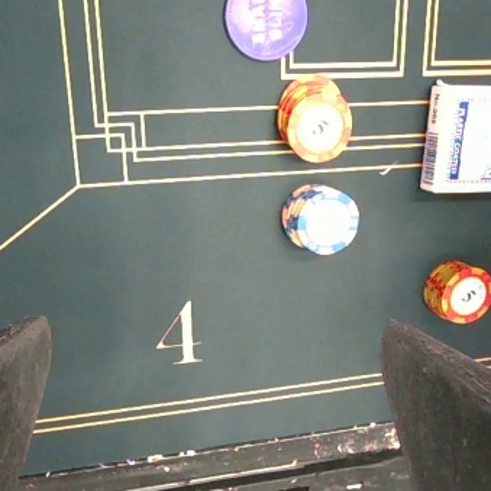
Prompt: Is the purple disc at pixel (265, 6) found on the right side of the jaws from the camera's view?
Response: Yes.

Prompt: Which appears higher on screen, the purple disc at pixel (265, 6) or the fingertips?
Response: The purple disc at pixel (265, 6).

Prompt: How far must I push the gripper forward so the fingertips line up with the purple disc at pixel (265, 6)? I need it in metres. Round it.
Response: 0.23 m.

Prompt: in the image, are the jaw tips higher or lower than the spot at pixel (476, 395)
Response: Higher.

